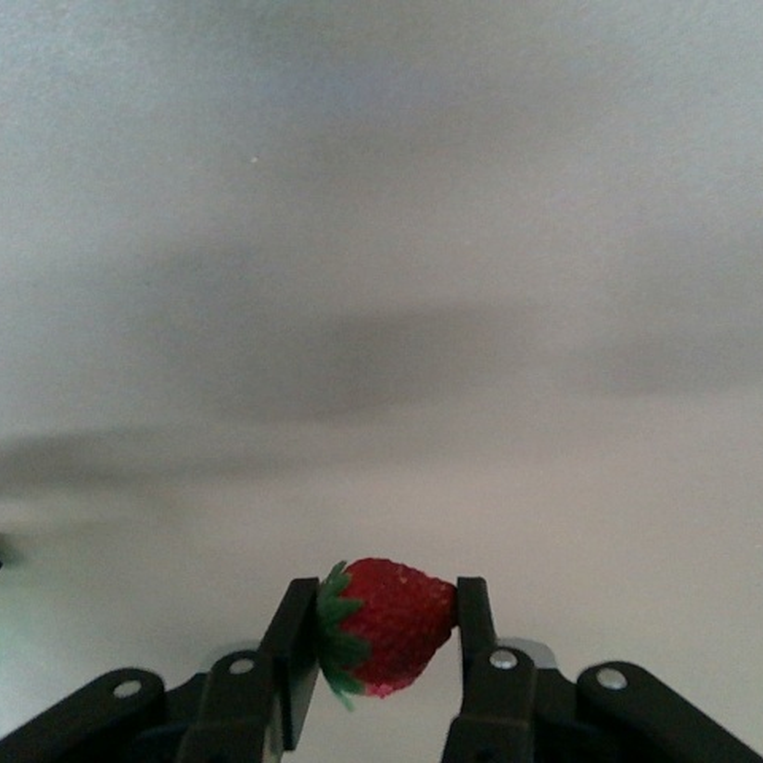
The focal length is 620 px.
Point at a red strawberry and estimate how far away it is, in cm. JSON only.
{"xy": [387, 615], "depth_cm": 14.3}
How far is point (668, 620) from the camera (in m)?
0.337
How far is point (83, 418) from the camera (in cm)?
30.1
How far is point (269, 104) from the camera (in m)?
0.198
